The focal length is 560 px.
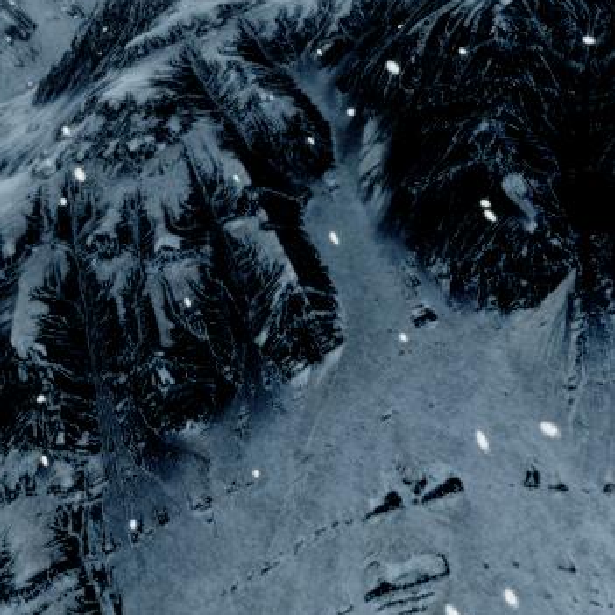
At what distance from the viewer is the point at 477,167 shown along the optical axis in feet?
13.5

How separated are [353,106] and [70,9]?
1444 cm

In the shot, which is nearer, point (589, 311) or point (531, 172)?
point (589, 311)

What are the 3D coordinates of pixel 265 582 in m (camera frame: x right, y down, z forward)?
(-0.21, 1.51, 3.38)

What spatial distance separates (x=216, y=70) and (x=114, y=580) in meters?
5.07

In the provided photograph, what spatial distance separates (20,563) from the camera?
12.5 ft

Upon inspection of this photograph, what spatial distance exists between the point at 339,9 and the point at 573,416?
5.37 m

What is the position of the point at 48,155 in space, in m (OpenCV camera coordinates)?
(-2.90, -1.76, 6.53)

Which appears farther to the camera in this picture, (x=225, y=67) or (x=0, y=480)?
(x=225, y=67)

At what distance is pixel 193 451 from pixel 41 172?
152 inches

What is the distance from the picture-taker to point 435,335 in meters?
3.88

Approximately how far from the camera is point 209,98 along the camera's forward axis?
20.3 feet

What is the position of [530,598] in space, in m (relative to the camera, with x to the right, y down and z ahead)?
(1.10, 1.40, 2.81)

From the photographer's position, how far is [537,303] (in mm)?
3702

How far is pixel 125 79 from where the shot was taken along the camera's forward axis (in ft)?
22.3

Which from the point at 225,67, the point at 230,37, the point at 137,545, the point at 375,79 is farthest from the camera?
the point at 230,37

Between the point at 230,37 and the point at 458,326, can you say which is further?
the point at 230,37

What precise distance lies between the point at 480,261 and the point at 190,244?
7.79 ft

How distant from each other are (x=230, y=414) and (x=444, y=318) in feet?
5.39

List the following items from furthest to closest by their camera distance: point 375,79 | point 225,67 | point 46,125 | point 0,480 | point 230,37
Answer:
point 46,125 → point 230,37 → point 225,67 → point 375,79 → point 0,480

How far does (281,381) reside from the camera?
13.4 feet

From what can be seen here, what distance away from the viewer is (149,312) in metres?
4.50

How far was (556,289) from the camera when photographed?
3657mm
